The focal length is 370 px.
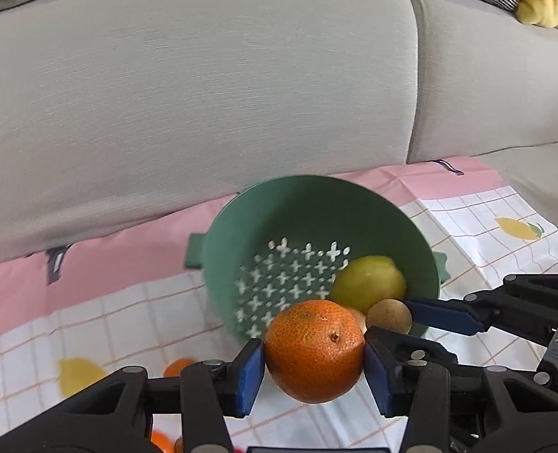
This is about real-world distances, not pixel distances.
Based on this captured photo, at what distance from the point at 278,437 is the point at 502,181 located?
0.538m

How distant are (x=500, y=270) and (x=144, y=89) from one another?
48.0 centimetres

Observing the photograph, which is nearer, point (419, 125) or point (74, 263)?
point (74, 263)

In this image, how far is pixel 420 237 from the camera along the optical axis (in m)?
0.320

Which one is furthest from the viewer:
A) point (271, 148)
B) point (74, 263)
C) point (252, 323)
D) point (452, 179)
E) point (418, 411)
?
point (452, 179)

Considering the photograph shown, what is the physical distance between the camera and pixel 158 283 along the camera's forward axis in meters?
0.355

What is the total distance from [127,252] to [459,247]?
0.383m

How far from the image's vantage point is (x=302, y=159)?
1.630 ft

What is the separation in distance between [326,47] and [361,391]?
1.339ft

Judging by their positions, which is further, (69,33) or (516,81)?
(516,81)

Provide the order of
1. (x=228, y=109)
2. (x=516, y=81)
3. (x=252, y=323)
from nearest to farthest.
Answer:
1. (x=252, y=323)
2. (x=228, y=109)
3. (x=516, y=81)

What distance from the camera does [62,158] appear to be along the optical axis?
36.4cm

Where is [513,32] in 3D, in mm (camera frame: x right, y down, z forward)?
(453, -410, 548)

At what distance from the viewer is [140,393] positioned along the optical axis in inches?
3.22

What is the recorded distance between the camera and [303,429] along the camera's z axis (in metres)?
0.269

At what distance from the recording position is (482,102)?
1.895 feet

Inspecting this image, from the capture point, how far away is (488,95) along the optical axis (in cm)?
57.6

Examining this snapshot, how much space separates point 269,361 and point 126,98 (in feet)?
1.131

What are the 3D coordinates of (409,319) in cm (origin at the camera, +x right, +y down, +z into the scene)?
(7.6, 5.4, 20.0)

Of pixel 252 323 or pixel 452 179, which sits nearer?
pixel 252 323

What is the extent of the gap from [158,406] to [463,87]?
647 millimetres

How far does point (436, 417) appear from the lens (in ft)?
0.217

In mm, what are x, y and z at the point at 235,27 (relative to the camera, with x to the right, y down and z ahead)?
(-56, -237, 385)
